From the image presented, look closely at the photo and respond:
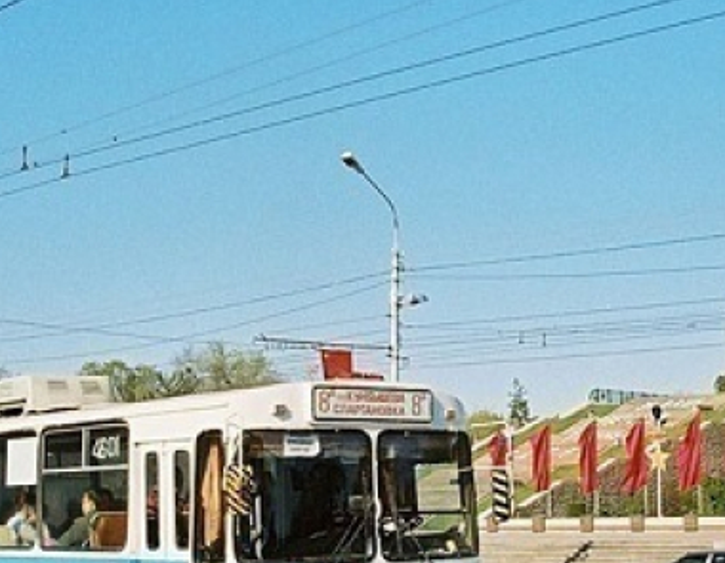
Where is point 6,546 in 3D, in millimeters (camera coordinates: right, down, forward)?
(-3264, 2434, 15451)

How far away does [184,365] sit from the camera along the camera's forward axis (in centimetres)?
7543

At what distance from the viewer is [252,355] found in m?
77.0

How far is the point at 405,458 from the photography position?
13.7m

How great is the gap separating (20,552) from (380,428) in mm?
3892

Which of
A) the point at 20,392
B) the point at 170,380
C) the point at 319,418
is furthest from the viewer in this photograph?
the point at 170,380

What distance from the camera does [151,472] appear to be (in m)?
13.6

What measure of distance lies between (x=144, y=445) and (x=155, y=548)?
86 cm

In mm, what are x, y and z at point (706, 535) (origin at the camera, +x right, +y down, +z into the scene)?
(11538, 8538, 57969)

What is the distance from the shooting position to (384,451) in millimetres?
13537

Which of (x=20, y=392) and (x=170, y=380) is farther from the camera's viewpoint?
(x=170, y=380)

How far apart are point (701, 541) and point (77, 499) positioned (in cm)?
4457

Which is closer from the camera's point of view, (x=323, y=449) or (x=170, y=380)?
(x=323, y=449)

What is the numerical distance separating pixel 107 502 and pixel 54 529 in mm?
972

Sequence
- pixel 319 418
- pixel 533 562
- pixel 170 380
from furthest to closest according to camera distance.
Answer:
pixel 170 380 > pixel 533 562 > pixel 319 418

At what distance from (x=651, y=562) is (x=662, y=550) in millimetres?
1766

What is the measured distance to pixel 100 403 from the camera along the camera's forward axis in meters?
16.0

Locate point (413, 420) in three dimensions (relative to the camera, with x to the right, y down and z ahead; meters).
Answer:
(0.40, 1.12, 13.77)

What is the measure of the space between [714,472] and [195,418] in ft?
225

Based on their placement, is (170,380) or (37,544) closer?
(37,544)

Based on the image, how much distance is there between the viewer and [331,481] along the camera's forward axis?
43.3 ft

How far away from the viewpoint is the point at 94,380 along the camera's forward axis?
16663 mm

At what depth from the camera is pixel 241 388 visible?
13604mm
